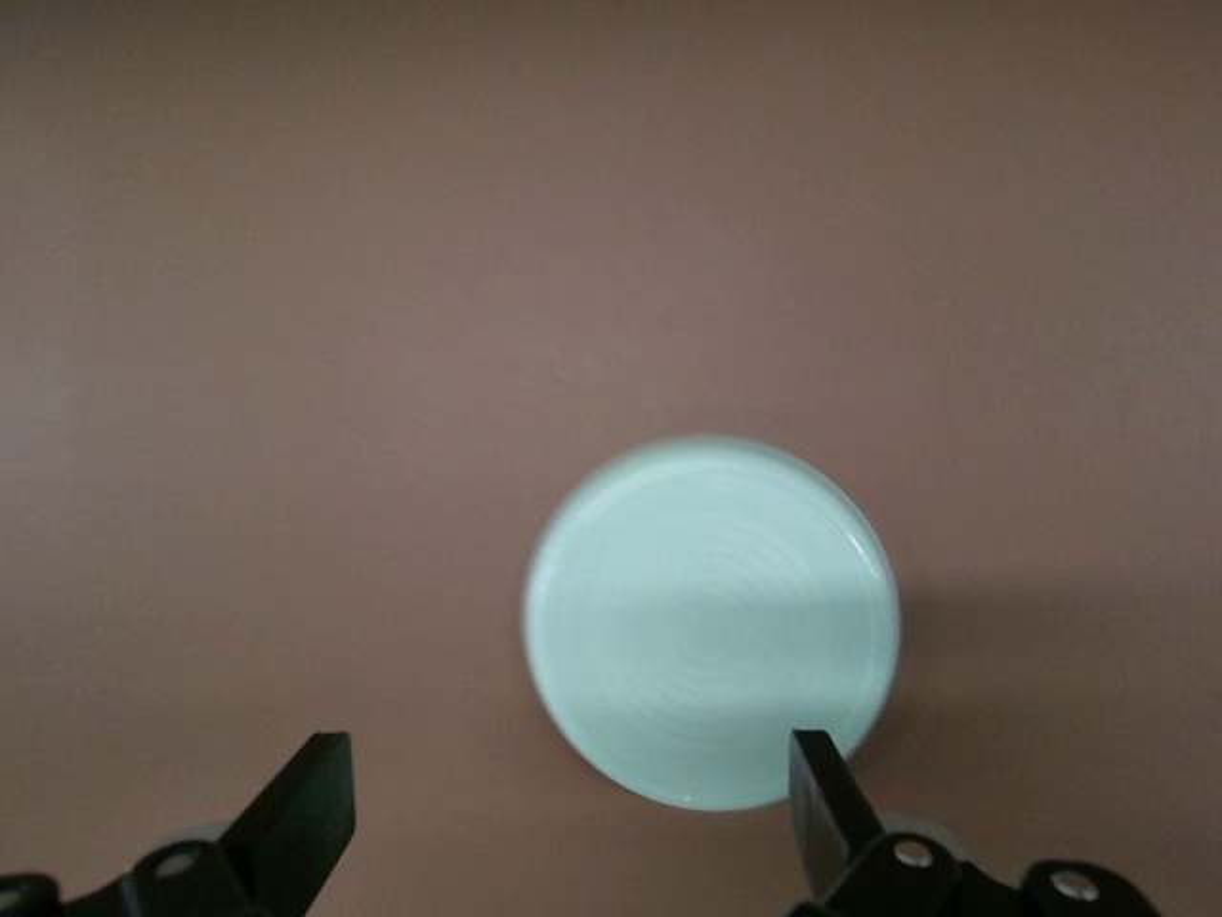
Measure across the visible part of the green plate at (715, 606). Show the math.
Real size ≈ 17.4 cm
Edge pixels: (555, 724), (864, 518)
Size in the image = sqrt((864 - 555)^2 + (724 - 518)^2) = 371 px
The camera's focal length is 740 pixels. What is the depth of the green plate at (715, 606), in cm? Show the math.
Depth = focal length * real size / size in the image = 740 * 17.4 / 371 = 34.7 cm
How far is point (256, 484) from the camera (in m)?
0.39
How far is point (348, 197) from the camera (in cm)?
38.2
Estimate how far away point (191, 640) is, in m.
0.39
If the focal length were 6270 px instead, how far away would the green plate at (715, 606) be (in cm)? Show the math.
Depth = focal length * real size / size in the image = 6270 * 17.4 / 371 = 294.1 cm
